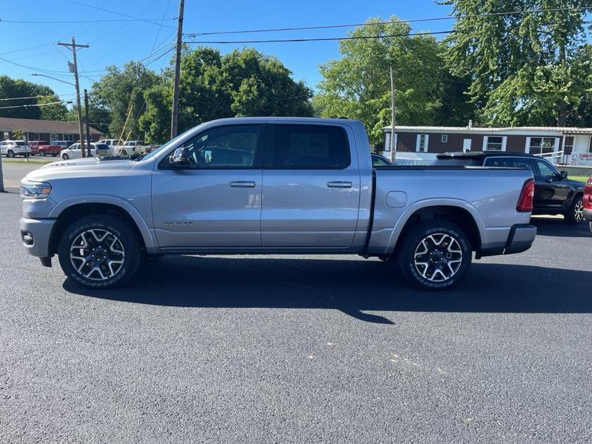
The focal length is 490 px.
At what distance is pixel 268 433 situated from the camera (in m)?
2.97

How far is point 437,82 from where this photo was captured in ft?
165

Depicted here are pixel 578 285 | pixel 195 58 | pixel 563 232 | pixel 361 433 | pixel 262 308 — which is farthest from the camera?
pixel 195 58

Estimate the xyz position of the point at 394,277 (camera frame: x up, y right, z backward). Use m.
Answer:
(-0.75, 1.34, -6.68)

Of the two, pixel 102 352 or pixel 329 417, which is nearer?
pixel 329 417

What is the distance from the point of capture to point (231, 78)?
3878 centimetres

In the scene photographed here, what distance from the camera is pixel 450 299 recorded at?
569 centimetres

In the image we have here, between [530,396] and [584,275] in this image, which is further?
[584,275]

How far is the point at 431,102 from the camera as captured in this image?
49.9 m

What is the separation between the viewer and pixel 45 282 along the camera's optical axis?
5.95 meters

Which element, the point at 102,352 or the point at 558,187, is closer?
the point at 102,352

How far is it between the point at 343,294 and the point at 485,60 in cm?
4014

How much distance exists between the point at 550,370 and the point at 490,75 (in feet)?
139

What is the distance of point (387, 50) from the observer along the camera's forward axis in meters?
48.4

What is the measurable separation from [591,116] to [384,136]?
19.7 metres

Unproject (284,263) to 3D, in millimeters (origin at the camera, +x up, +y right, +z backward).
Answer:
(-616, -168, -7290)

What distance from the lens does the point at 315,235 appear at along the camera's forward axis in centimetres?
573

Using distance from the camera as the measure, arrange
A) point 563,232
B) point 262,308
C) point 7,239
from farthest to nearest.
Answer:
1. point 563,232
2. point 7,239
3. point 262,308

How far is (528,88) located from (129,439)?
40976 millimetres

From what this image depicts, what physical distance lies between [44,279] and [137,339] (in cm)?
249

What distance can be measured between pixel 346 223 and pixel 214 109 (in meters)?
34.9

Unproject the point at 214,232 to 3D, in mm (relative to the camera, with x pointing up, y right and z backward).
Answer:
(-120, -926, -5609)

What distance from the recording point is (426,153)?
3898cm
